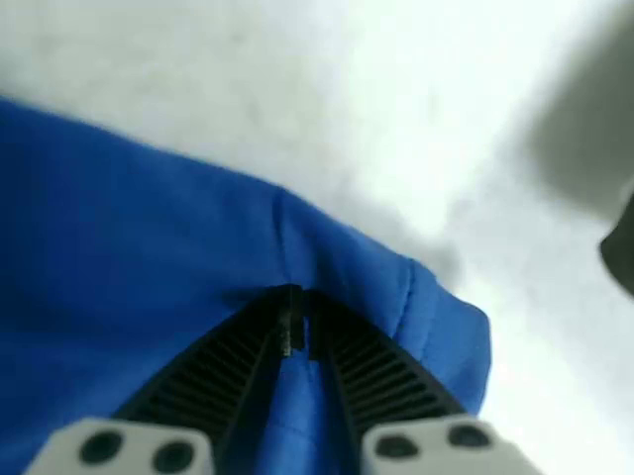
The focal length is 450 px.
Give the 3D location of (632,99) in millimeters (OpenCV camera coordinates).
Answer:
(82, -34, 115)

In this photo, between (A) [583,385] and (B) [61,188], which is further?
(A) [583,385]

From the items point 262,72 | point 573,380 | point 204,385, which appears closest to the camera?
point 204,385

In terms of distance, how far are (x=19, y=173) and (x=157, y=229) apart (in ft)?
0.11

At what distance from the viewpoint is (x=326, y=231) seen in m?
0.12

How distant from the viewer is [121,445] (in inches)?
2.88

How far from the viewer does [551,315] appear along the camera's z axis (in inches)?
5.22

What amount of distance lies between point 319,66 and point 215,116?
0.03m

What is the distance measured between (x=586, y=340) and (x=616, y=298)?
0.050ft

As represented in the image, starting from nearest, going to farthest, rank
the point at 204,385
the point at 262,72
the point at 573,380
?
the point at 204,385 < the point at 262,72 < the point at 573,380

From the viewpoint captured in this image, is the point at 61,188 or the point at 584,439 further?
the point at 584,439

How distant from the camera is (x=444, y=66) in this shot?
0.368ft

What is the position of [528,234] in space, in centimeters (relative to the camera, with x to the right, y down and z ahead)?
(6.0, 0.1, 12.5)

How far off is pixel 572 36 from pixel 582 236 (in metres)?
0.05

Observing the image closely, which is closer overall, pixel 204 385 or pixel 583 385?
pixel 204 385

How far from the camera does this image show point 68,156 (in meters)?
0.11

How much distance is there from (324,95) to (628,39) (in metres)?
0.08

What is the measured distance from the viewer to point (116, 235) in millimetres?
115

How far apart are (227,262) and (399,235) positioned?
48mm

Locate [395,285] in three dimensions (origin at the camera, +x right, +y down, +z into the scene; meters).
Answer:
(0.022, 0.014, 0.116)

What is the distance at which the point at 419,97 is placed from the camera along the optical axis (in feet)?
0.38

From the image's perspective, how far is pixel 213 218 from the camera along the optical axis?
0.379 feet

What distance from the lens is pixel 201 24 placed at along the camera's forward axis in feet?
0.36
